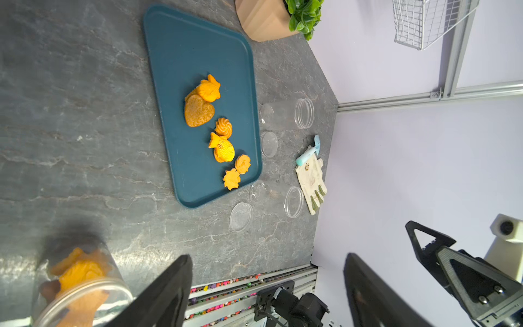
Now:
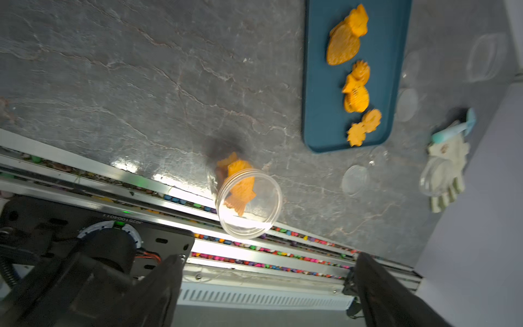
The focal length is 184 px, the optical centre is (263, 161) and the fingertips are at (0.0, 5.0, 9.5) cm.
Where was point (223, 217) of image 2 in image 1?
out of view
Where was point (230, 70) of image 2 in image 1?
[57, 152]
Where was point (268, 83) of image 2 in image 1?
[120, 155]
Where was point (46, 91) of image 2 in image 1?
out of view
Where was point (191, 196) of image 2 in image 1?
out of view
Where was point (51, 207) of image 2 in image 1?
out of view
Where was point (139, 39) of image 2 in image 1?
out of view
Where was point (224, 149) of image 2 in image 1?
[65, 243]
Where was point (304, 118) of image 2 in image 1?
[172, 179]
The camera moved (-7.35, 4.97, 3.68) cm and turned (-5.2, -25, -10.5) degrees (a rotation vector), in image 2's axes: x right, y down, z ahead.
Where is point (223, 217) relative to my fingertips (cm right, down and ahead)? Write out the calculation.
Match in image 1: out of view, so can't triangulate
Depth ~ 18.2 cm
Right of the camera ~ -3.9 cm
Down from the camera ~ 5.2 cm
Offset = (right, down, depth) - fingertips = (-3.9, 5.2, 18.2) - (0.0, 5.0, 9.5) = (-3.9, 0.2, 8.7) cm
Between the fingers? no
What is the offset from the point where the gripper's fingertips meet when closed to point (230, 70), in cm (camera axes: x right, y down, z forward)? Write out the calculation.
Match in image 1: (57, 152)
Lens distortion: small, but non-square pixels can throw off triangulation
Depth ~ 24.6 cm
Right of the camera ~ -4.5 cm
Down from the camera ~ -11.4 cm
Offset = (right, down, depth) - fingertips = (-4.5, -11.4, 24.6) - (0.0, 5.0, 9.5) = (-4.5, -16.4, 15.1) cm
Between the fingers? no
